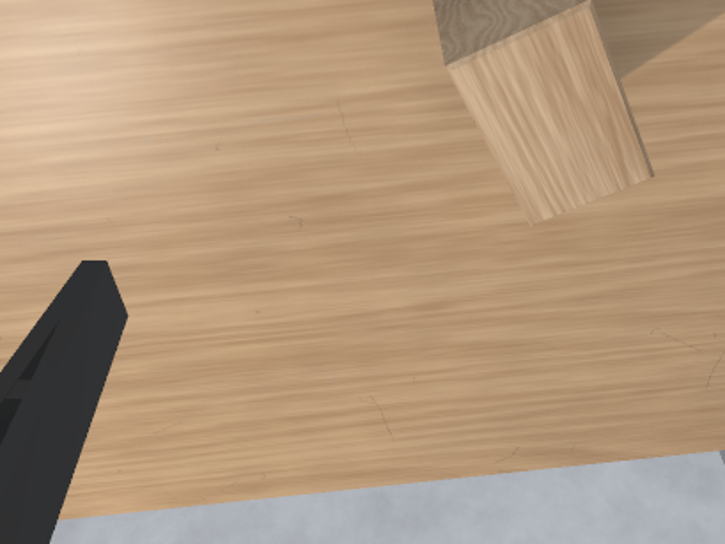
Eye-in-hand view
* **pixel x=263, y=532 / the block at x=539, y=77 distance:** 0.58 meters
* **distance camera to pixel x=75, y=527:** 0.74 meters
* **camera-to-block at x=539, y=77 distance:** 0.22 meters
